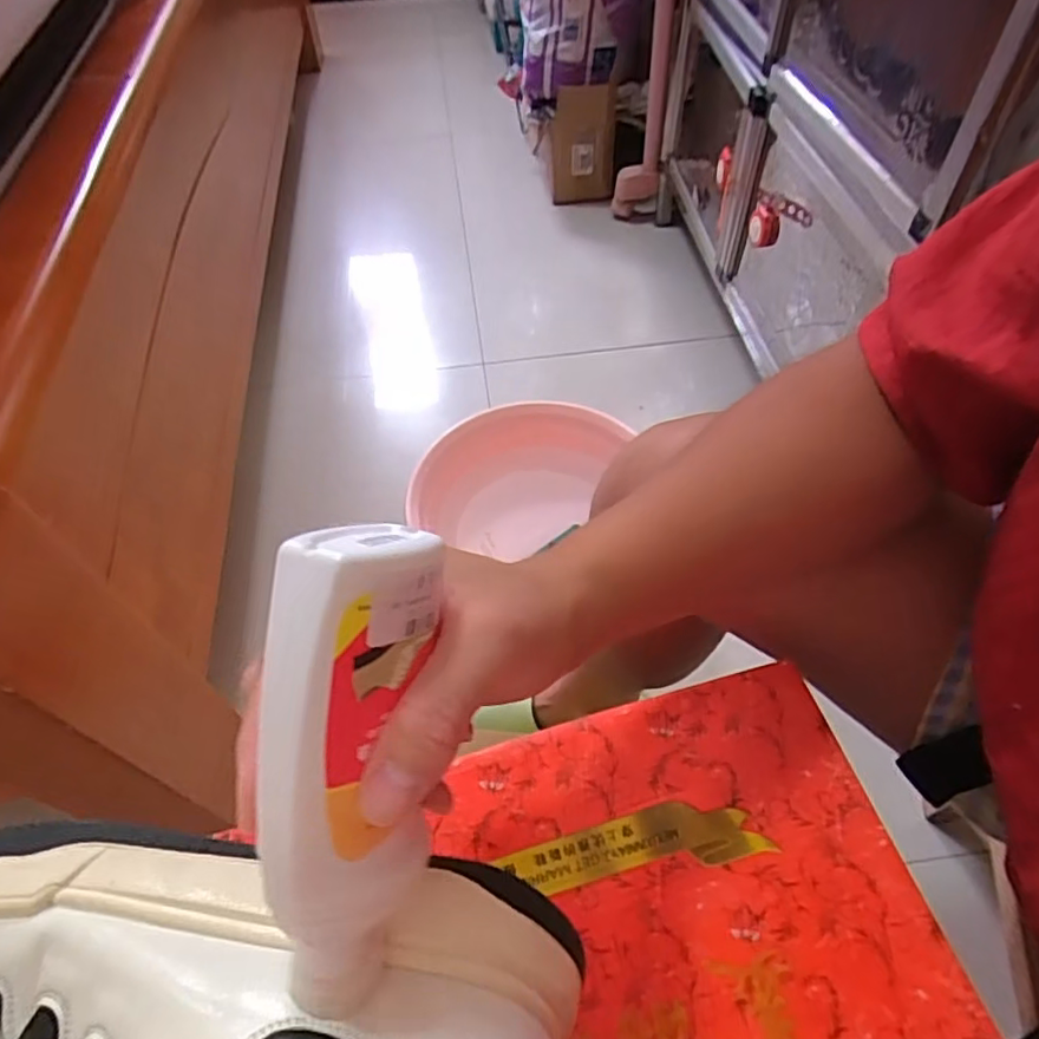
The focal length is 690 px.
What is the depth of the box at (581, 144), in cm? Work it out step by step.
Edges: (584, 85), (583, 202)
Actual size: about 22.9 cm
Apparent size = sqrt((584 - 583)^2 + (202 - 85)^2) = 117 px
Depth = focal length * actual size / apparent size = 690 * 22.9 / 117 = 135.1 cm
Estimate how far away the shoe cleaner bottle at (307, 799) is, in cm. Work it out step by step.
Edges: (357, 525), (332, 1016)
Actual size: about 13.3 cm
Apparent size = sqrt((357 - 332)^2 + (1016 - 525)^2) = 492 px
Depth = focal length * actual size / apparent size = 690 * 13.3 / 492 = 18.7 cm
